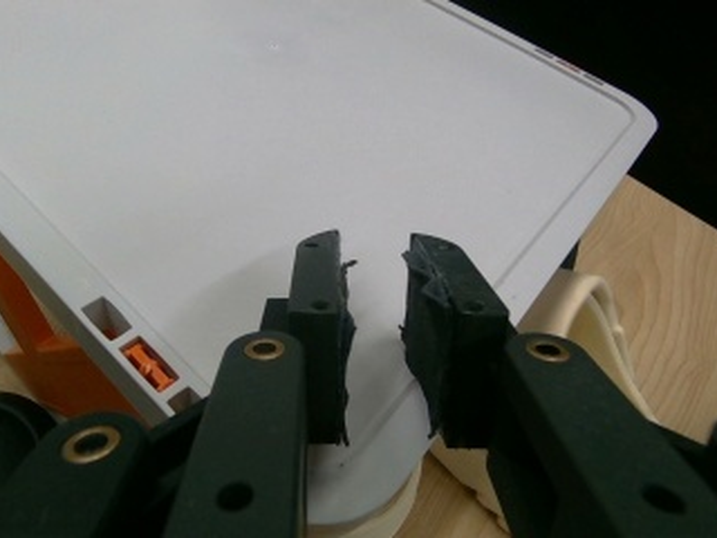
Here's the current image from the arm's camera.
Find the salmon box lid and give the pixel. There isn't a salmon box lid in this view.
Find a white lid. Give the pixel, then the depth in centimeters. column 222, row 144, 13 centimeters
